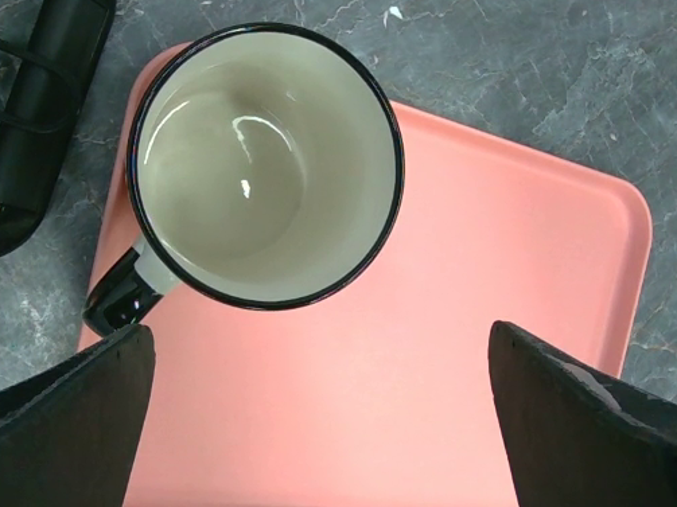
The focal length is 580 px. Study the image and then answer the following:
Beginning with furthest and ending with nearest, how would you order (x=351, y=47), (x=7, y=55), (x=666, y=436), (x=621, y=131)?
(x=621, y=131), (x=351, y=47), (x=7, y=55), (x=666, y=436)

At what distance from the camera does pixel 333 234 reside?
218 mm

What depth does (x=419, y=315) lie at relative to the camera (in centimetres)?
31.5

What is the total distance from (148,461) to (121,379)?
16.7cm

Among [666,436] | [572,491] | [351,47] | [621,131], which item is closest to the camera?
[666,436]

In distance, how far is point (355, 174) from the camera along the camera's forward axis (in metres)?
0.22

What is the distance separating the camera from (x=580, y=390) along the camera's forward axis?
0.10 meters

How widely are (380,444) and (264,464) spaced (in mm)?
64

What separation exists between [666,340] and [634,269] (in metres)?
0.07

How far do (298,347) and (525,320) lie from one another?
139mm

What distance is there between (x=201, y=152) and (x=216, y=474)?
15.5 centimetres

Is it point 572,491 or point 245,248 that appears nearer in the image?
point 572,491

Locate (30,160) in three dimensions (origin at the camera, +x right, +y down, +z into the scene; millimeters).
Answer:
(-120, -36, 223)

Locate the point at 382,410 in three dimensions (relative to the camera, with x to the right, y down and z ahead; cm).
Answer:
(2.4, 8.5, 31.2)

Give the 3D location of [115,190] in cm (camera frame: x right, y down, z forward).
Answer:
(-9.6, -2.7, 24.7)

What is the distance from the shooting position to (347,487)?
1.010 ft

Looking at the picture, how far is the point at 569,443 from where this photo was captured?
0.333ft

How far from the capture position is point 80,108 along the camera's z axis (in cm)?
22.8

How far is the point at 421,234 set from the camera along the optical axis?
0.31 metres

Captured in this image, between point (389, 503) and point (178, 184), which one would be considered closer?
point (178, 184)

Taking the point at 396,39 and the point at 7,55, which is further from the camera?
the point at 396,39

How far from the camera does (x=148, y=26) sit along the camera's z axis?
255 mm

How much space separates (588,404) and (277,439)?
0.723 feet
